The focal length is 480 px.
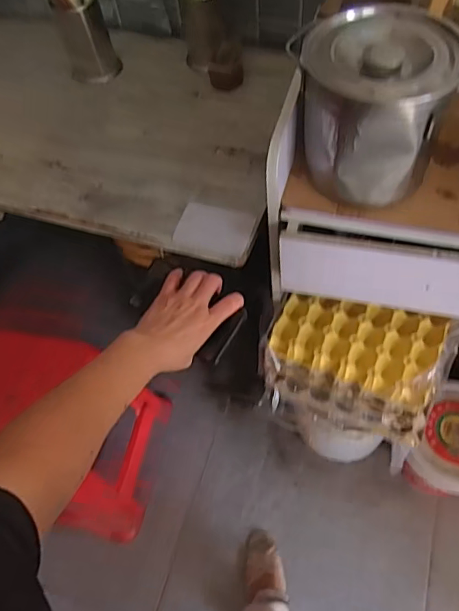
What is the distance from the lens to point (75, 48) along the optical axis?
102.9 centimetres

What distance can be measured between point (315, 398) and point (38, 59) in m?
1.037

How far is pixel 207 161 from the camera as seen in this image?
0.927 metres

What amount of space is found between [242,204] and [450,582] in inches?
39.63

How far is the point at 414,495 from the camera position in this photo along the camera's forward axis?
121.8cm

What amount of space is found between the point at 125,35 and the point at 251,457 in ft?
3.801

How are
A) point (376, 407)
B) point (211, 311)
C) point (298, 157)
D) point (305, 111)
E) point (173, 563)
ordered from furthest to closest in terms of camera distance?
point (173, 563) → point (376, 407) → point (298, 157) → point (305, 111) → point (211, 311)

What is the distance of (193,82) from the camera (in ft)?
3.467

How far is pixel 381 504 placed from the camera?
1226 millimetres

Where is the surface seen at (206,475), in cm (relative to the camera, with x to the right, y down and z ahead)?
(-6.1, 46.6, 135.2)

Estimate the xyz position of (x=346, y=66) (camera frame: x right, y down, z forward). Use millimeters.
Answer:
(153, -313, 613)

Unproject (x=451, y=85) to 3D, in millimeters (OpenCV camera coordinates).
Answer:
(271, -269, 569)

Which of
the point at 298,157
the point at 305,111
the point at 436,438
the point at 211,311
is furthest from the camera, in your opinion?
the point at 436,438

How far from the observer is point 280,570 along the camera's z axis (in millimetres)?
1186

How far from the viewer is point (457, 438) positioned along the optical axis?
1.101 metres

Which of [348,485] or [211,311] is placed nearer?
[211,311]

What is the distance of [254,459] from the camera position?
4.462ft

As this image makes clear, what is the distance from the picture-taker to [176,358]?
1.760ft

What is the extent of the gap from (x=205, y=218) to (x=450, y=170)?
407 millimetres

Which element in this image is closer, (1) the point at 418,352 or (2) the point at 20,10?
(1) the point at 418,352

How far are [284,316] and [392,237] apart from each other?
293 millimetres

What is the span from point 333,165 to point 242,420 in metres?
0.912

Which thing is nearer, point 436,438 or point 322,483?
point 436,438
